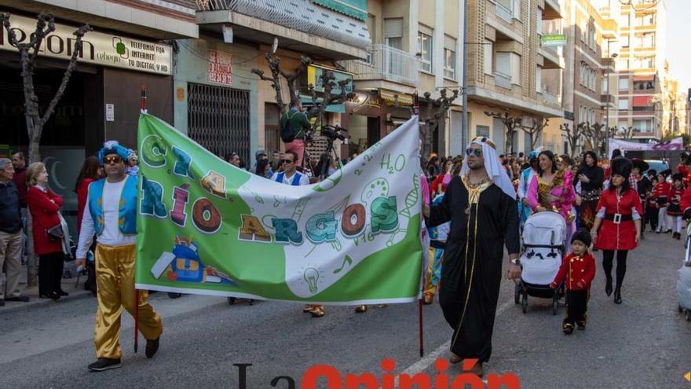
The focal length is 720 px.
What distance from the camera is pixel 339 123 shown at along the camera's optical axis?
2358 centimetres

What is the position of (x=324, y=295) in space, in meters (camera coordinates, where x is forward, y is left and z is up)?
(6.02, 0.17, -0.84)

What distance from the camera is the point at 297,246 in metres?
6.20

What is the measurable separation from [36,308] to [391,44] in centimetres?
1944

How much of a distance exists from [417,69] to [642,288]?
56.3ft

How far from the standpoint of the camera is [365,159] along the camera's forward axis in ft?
20.4

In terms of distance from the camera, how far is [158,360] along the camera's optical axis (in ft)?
21.8

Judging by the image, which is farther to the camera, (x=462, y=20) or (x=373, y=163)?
(x=462, y=20)

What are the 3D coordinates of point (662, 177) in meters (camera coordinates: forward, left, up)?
(21.11, -9.23, 0.48)

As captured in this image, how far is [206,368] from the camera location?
6332 mm

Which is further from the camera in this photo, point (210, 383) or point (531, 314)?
point (531, 314)

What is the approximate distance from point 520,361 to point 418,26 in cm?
2246

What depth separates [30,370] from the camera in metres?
6.50

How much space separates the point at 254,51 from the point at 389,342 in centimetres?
1376

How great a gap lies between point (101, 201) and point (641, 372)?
497 cm

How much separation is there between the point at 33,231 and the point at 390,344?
5537 mm

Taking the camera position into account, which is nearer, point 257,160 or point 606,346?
point 606,346

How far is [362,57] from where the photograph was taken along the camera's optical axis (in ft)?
74.1

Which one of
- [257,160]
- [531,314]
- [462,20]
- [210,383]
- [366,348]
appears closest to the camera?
[210,383]

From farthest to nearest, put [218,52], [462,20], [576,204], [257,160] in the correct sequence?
[462,20]
[218,52]
[257,160]
[576,204]

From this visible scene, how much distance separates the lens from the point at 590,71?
60406 mm

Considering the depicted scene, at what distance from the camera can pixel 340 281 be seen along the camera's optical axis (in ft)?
19.8

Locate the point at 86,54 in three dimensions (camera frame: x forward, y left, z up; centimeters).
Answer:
(1447, 517, 279)
